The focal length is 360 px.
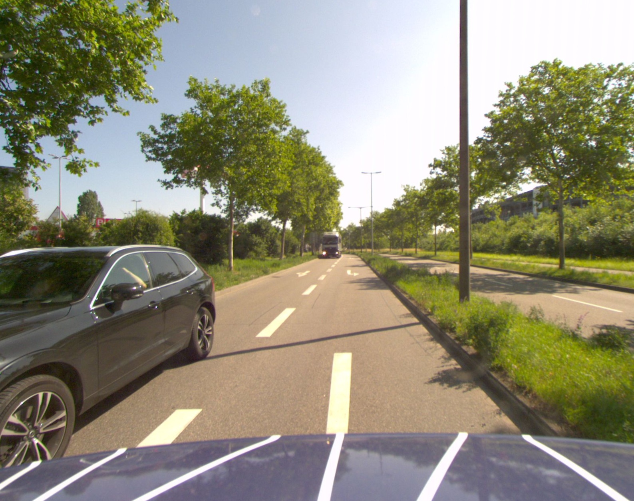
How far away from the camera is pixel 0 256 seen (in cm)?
1542

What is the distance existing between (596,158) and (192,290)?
17.4 m

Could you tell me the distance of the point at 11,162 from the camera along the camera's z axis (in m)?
8.07

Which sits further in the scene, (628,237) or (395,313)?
(628,237)

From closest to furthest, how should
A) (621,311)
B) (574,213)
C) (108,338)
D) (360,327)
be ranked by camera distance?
(108,338) < (360,327) < (621,311) < (574,213)

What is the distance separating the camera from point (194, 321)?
207 inches

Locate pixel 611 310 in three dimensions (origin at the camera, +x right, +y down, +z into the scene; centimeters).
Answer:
(784, 160, 916)

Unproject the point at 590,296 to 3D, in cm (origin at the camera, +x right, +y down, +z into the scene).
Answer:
(919, 154, 1157)

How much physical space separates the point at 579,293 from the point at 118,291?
14193 millimetres

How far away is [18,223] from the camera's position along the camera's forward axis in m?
25.0

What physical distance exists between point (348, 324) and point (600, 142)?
1633cm

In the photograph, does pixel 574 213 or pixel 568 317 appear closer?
pixel 568 317

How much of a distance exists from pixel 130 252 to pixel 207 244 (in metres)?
10.4

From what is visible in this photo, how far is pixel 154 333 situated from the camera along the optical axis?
408 cm

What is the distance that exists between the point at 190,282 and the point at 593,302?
11.4 m

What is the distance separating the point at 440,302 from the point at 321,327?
294cm

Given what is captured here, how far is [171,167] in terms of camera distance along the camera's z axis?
1853 centimetres

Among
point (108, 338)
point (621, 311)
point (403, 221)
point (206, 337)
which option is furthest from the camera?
point (403, 221)

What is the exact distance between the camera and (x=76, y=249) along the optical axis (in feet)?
61.7

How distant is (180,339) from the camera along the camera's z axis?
15.0ft

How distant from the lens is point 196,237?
32651 mm

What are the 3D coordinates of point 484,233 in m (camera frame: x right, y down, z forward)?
(31.12, -3.08, 65.09)

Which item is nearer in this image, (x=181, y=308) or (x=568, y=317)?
(x=181, y=308)
